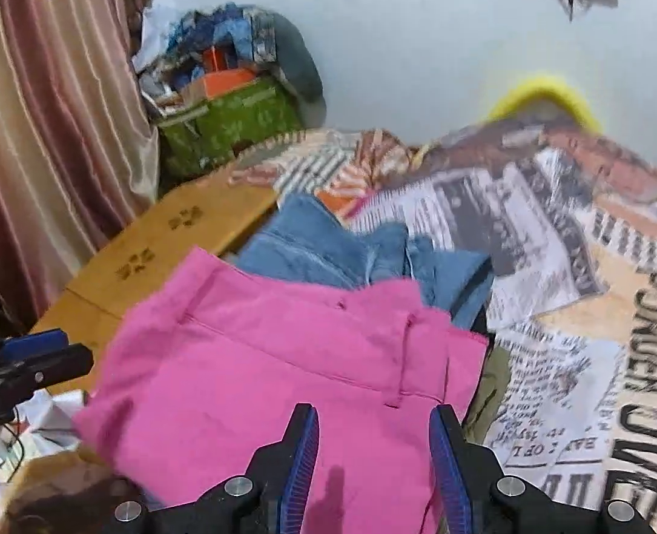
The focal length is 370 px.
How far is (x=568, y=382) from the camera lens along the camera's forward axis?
232 mm

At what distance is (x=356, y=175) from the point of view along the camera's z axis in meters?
0.789

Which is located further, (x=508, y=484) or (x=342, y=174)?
(x=342, y=174)

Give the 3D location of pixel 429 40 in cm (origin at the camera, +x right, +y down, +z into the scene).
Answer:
(32.1, -81.7, 111.7)

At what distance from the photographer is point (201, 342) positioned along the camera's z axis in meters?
0.224

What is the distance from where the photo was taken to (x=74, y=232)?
123.9 cm

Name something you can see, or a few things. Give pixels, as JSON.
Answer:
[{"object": "striped curtain", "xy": [19, 105]}]

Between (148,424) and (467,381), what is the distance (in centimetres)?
18.4

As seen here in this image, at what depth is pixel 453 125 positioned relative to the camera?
1275 mm

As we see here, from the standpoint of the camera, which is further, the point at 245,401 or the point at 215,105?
the point at 215,105

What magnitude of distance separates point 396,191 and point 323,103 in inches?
46.76

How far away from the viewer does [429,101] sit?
1265mm

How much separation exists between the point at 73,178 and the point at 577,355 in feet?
5.442

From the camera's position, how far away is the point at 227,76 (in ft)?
4.151

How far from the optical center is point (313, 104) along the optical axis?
1535 millimetres

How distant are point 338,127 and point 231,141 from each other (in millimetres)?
480

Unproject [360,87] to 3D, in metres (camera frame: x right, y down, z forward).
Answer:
(0.109, -0.726, 1.377)
